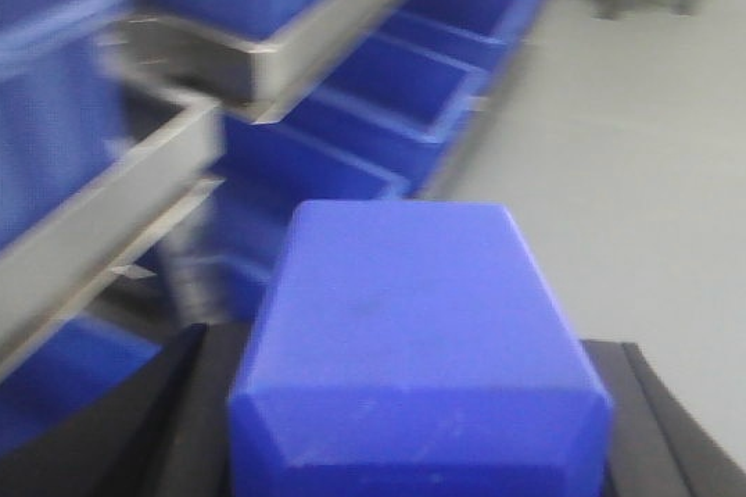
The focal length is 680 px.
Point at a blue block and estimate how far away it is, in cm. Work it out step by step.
Position in the image: (420, 404)
Opposite edges: (230, 399), (608, 399)
Size in the image = 608 - 230 = 378 px
Physical size ≈ 4.4 cm
Distance from the camera = focal length * physical size / size in the image = 680 * 4.4 / 378 = 7.9 cm
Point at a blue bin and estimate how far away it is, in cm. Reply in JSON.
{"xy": [45, 104], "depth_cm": 47.8}
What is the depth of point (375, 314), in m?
0.10
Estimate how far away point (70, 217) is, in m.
0.54
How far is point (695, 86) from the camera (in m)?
2.25
